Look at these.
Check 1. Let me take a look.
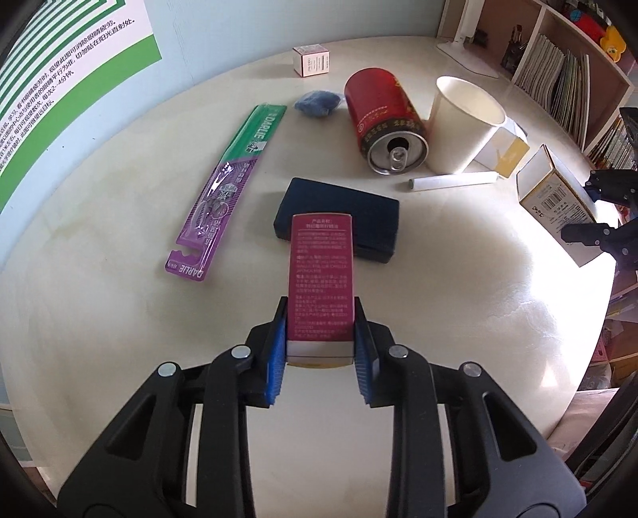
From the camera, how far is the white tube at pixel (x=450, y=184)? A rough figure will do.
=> 21 cm.
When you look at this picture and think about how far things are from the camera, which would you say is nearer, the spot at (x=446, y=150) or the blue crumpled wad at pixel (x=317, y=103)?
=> The spot at (x=446, y=150).
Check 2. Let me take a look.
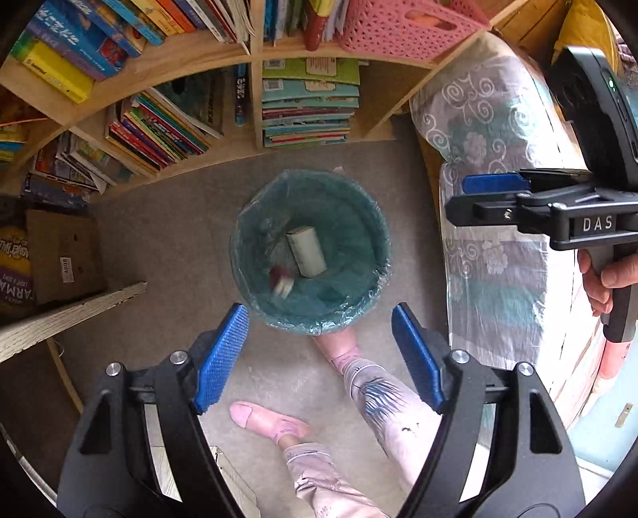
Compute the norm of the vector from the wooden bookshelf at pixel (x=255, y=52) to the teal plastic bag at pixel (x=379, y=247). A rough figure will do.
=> 34 cm.
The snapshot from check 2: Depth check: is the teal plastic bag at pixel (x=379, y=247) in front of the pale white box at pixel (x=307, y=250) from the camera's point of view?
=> Yes.
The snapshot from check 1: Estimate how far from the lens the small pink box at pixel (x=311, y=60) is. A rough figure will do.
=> 26 cm.
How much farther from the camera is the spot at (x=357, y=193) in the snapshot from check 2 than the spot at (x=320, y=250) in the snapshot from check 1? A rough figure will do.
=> 27 cm.
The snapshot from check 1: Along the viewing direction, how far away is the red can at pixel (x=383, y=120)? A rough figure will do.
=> 17 cm.
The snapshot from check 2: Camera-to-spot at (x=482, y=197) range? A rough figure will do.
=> 11 cm.
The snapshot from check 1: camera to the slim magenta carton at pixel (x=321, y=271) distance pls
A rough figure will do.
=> 10 cm.
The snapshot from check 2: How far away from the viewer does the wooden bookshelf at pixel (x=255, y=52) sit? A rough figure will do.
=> 22 cm.
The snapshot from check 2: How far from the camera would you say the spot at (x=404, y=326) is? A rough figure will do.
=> 10 cm.
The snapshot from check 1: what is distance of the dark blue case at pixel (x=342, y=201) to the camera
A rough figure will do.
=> 18 cm.
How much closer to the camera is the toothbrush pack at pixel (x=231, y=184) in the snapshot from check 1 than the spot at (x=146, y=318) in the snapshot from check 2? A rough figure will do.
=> 32 cm.
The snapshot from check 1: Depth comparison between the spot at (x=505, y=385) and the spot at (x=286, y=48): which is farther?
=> The spot at (x=286, y=48).
